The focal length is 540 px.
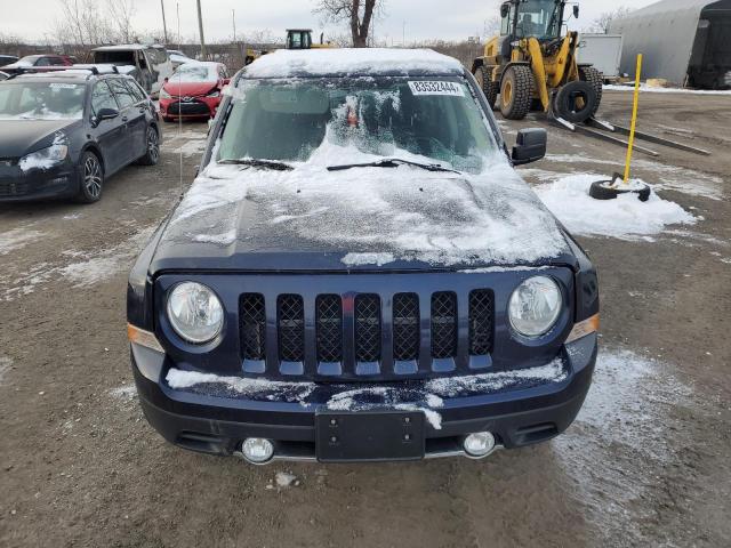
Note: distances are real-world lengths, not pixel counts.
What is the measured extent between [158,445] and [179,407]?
3.03 feet

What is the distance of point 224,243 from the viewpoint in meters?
2.16

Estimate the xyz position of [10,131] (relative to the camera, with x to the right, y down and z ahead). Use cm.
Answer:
(-436, -175, 669)

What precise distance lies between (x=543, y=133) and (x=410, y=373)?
7.78 feet

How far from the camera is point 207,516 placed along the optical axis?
2355 millimetres

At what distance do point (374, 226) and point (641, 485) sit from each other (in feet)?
5.63

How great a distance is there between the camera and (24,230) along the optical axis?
638 centimetres

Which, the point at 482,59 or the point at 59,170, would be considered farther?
the point at 482,59

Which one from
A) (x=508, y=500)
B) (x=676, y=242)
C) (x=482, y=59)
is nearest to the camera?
(x=508, y=500)

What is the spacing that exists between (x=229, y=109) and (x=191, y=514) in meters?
2.38

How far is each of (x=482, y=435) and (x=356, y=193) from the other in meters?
1.27

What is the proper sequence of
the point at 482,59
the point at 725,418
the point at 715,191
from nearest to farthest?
the point at 725,418 → the point at 715,191 → the point at 482,59

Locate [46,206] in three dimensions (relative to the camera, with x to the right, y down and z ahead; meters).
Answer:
(-4.31, -0.92, 7.34)

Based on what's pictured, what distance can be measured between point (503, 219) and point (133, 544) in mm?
2064

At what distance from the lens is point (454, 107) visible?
3.45 metres

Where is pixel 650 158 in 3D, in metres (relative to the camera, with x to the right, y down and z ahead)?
(5.51, -2.24, 10.52)

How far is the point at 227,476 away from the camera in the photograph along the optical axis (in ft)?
8.45

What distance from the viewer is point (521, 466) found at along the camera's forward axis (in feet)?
8.65

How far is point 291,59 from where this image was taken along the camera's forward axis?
3656 millimetres

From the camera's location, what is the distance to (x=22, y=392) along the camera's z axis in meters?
3.27

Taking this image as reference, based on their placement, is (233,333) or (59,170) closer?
(233,333)

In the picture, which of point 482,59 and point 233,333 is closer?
point 233,333

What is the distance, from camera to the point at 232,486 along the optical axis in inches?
99.0
